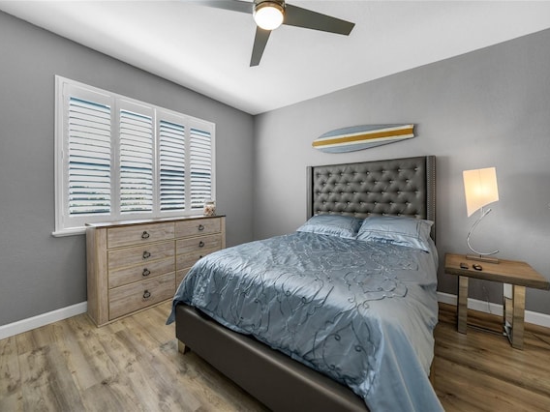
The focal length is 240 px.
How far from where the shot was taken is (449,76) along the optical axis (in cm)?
248

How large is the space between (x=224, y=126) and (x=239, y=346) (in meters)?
3.20

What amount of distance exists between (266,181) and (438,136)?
2.44m

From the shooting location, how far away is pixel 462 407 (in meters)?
1.29

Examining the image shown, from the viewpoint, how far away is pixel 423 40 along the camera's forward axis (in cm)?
219

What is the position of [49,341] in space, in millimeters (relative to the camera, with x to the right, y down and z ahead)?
(-1796, 1084, 1860)

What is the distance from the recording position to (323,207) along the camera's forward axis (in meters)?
3.29

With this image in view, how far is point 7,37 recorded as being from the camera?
189cm

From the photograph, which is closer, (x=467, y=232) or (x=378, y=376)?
(x=378, y=376)

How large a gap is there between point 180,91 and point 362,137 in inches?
96.6

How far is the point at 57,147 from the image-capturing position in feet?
6.96

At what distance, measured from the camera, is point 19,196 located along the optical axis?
195 centimetres

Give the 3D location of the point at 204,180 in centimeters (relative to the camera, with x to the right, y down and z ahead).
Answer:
(-104, -38, 348)

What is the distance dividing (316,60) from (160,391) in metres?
3.10

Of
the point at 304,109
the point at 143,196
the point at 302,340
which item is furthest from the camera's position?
the point at 304,109

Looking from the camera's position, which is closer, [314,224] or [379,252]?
[379,252]

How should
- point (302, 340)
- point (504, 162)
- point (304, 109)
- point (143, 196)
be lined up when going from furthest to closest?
1. point (304, 109)
2. point (143, 196)
3. point (504, 162)
4. point (302, 340)

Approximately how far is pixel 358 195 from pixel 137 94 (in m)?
2.89

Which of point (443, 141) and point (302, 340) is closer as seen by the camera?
point (302, 340)

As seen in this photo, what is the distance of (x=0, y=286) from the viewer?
1882 millimetres

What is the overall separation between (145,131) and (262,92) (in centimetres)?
161

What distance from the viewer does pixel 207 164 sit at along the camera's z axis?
3512 millimetres

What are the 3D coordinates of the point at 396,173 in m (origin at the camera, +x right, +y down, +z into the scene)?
(1.40, -0.37, 2.72)
